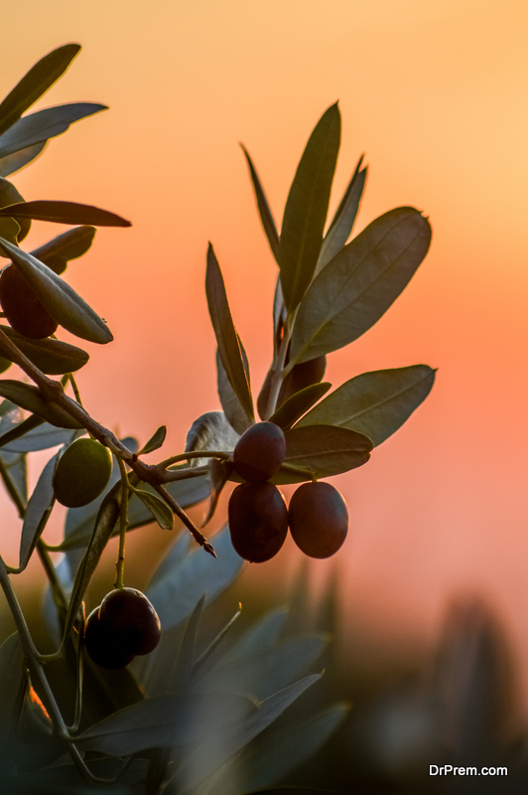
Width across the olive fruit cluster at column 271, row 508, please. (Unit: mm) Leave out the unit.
28
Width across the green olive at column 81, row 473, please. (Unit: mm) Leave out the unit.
14
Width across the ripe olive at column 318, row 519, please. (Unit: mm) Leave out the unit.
15
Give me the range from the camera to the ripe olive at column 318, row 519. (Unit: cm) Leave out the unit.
27.3
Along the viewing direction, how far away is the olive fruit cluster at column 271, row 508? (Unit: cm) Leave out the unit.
26.4
